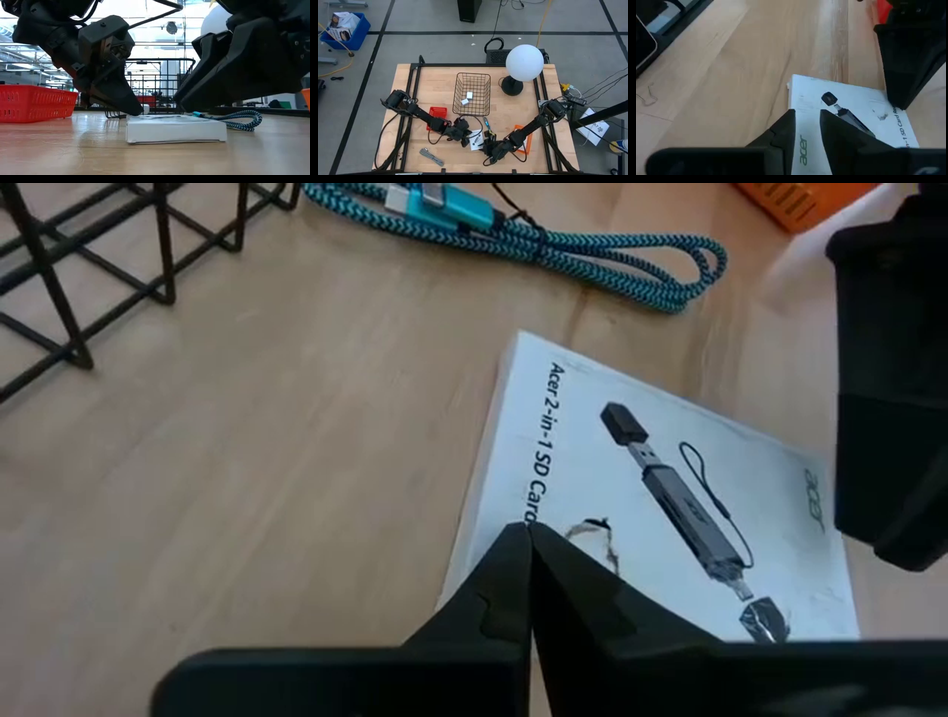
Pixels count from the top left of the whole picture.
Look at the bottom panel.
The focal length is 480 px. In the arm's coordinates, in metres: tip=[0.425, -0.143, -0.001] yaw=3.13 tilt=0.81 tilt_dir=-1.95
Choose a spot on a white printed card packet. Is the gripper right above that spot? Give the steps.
White printed card packet: pixel (665, 524)
Where the gripper would land: (509, 544)
Offset right in the picture ≈ 0.036 m
Offset up in the picture ≈ 0.004 m
Picture right, in the arm's axes = (cos(yaw), sin(yaw)) = (cos(3.13), sin(3.13)) = (-1.000, 0.012)
Picture up, in the arm's axes = (-sin(yaw), cos(yaw)) = (-0.012, -1.000)
Move = offset right · picture right + offset up · picture up = 0.036 · (-1.000, 0.012) + 0.004 · (-0.012, -1.000) = (-0.036, -0.004) m
New position = tip + move = (0.425, -0.143) + (-0.036, -0.004) = (0.389, -0.147) m
Length of the move = √((-0.036)² + (-0.004)²) = 0.036 m
Lined up (within 0.02 m)? 0.036 ≥ 0.02, so no
